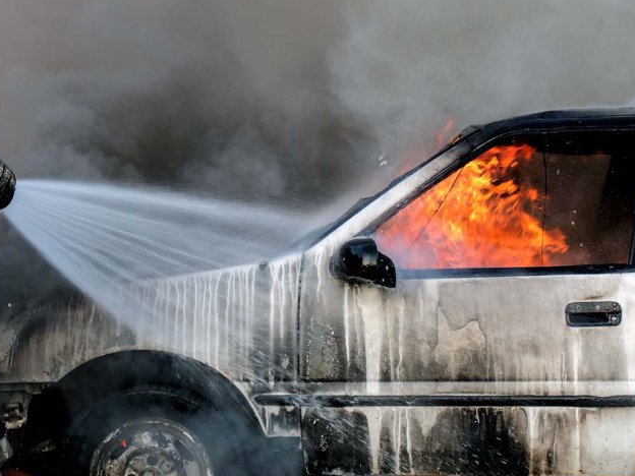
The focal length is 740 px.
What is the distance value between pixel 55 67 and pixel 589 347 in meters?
7.32

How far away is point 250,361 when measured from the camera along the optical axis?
3.09 metres

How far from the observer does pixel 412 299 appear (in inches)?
119

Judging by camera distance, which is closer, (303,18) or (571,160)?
(571,160)

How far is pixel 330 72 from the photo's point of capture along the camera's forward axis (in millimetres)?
8953

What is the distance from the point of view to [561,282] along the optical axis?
305cm

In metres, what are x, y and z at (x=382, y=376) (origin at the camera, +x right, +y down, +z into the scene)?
(0.26, 0.56, 3.01)

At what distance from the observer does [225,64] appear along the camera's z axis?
8983 millimetres

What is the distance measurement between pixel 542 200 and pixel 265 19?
6.74m

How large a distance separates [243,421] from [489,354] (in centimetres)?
104

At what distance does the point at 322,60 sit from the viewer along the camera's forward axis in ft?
29.8

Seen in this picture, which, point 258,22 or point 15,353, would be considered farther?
point 258,22

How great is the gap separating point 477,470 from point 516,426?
233mm

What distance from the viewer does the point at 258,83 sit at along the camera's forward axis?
29.1 ft

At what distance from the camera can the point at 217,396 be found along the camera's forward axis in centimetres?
309

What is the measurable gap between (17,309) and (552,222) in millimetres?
2348

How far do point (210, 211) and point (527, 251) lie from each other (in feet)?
7.99

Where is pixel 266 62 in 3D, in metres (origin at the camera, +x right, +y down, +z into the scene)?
(-0.63, -2.16, 9.05)

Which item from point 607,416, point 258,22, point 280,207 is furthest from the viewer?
point 258,22

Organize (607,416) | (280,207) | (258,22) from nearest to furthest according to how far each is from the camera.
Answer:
(607,416) → (280,207) → (258,22)

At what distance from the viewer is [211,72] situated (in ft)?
29.1

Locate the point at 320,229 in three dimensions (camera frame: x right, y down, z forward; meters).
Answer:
(0.01, -0.04, 3.36)

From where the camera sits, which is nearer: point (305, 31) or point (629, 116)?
point (629, 116)
